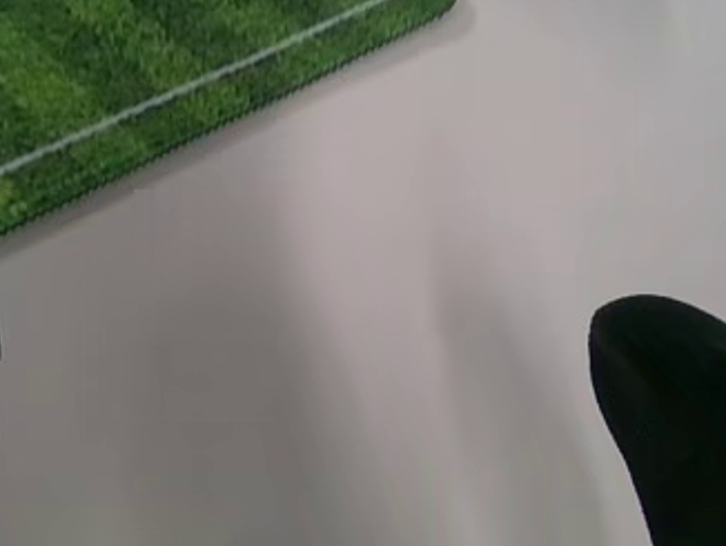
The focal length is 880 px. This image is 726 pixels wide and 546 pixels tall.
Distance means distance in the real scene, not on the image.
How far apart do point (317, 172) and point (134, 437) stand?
0.064 metres

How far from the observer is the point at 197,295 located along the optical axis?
0.455ft

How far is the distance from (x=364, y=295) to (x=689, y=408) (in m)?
0.067

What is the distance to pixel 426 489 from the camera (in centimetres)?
12.2

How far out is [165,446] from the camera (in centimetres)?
12.0

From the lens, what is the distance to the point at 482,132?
177 mm

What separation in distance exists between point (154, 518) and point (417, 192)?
0.078 m

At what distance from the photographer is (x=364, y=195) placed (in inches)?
6.30

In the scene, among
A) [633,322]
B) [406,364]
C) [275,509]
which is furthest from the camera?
[406,364]

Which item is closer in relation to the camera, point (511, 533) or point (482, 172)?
point (511, 533)

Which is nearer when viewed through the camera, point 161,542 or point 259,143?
point 161,542

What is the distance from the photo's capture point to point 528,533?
0.120m

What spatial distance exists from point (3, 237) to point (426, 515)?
0.081 metres

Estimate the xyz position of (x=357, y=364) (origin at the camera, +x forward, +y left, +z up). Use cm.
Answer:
(13.5, 0.1, -1.4)

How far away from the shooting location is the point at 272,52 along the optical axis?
0.185m

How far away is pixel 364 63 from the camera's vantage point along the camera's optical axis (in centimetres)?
18.8

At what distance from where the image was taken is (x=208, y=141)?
164 mm

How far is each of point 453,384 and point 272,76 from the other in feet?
0.259

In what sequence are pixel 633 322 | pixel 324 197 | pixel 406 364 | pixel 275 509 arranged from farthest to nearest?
pixel 324 197, pixel 406 364, pixel 275 509, pixel 633 322

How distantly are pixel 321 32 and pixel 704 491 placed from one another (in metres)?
0.137

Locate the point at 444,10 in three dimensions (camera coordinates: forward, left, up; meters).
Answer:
(0.205, -0.018, 0.060)

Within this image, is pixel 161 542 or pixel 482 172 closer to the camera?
pixel 161 542

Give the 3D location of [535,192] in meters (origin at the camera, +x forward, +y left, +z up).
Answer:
(0.167, -0.031, 0.015)
